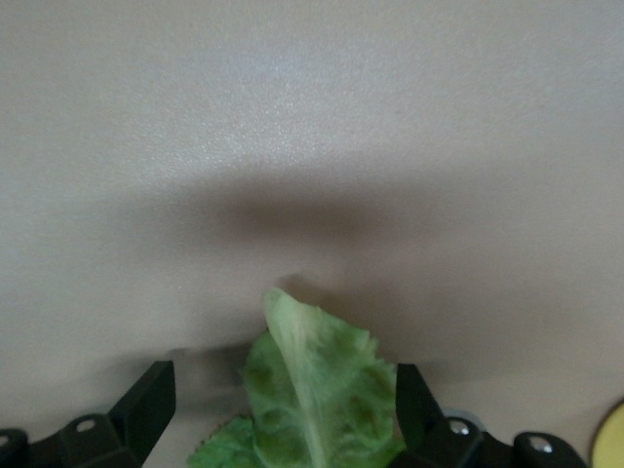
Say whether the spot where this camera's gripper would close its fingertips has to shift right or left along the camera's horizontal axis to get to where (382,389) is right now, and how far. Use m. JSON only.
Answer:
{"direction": "right", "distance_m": 0.038}

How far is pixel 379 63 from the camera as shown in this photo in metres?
0.140

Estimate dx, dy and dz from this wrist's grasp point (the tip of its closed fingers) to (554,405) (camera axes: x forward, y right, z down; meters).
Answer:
(0.003, 0.118, 0.016)

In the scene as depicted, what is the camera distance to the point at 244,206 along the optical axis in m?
0.147

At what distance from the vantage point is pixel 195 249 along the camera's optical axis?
150mm

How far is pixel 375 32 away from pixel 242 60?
5.0cm

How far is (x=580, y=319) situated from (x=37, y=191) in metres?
0.228

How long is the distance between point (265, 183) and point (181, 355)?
0.262 ft

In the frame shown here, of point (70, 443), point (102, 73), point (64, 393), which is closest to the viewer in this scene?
point (70, 443)

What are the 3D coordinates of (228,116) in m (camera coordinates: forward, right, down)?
(0.142, -0.032, -0.045)

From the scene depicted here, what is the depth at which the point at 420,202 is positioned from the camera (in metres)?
0.150

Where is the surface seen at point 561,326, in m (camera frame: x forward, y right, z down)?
(0.161, 0.106, 0.039)

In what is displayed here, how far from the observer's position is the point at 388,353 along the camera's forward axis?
16.0 cm

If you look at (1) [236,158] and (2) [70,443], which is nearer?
(2) [70,443]

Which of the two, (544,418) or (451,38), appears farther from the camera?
(544,418)

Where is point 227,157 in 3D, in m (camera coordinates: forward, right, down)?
(0.144, -0.033, -0.030)

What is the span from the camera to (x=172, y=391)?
147mm

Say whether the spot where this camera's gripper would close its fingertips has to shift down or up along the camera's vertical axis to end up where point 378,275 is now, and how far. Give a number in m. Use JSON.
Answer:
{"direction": "up", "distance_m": 0.043}

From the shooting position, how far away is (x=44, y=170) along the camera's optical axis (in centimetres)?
14.3

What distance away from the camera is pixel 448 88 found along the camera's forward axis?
14.3 cm

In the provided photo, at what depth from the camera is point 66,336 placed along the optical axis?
0.505 feet

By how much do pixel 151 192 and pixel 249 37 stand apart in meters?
0.069

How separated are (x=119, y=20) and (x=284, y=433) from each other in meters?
0.169

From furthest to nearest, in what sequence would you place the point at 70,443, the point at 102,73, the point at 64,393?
the point at 64,393 > the point at 102,73 > the point at 70,443

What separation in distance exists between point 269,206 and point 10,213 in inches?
3.95

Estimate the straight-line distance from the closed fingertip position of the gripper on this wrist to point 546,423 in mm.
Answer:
118
